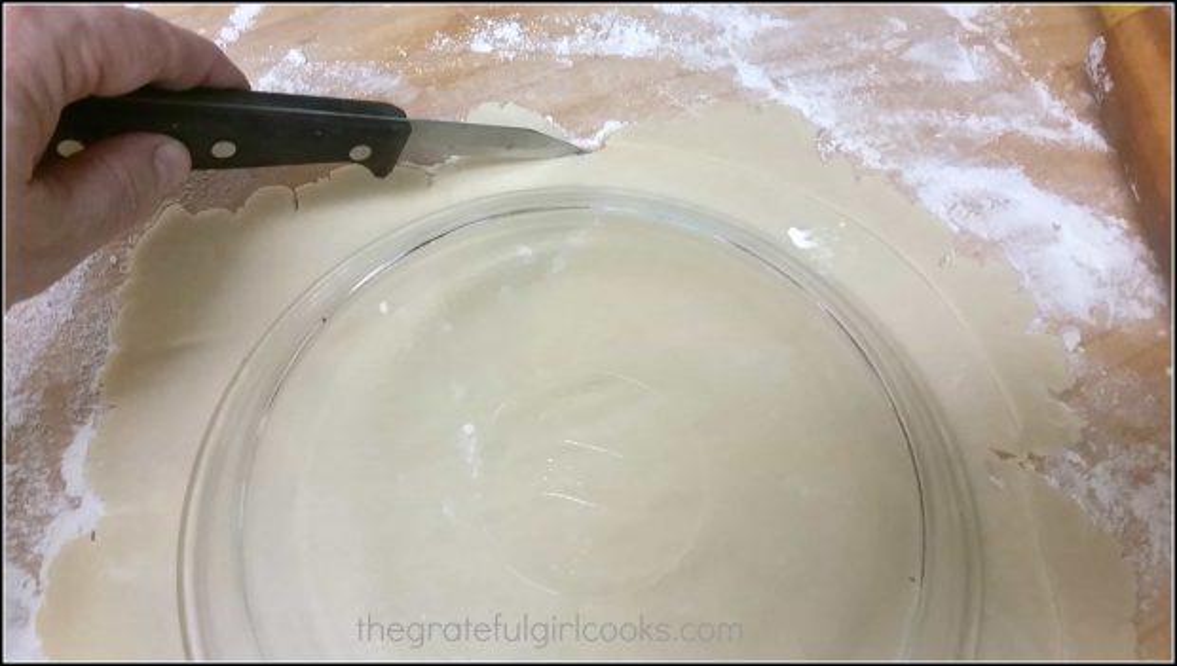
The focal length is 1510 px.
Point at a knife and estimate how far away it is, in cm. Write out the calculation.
Position in the image: (289, 129)
Edge pixels: (61, 118), (578, 148)
Size in the image = √((578 - 61)² + (148 - 118)²) = 518 px
Actual size ≈ 17.5 cm
Depth = focal length · actual size / size in the image = 1510 · 17.5 / 518 = 51.0 cm
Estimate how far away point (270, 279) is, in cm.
53.9
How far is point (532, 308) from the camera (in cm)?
55.4
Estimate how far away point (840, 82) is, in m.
0.581
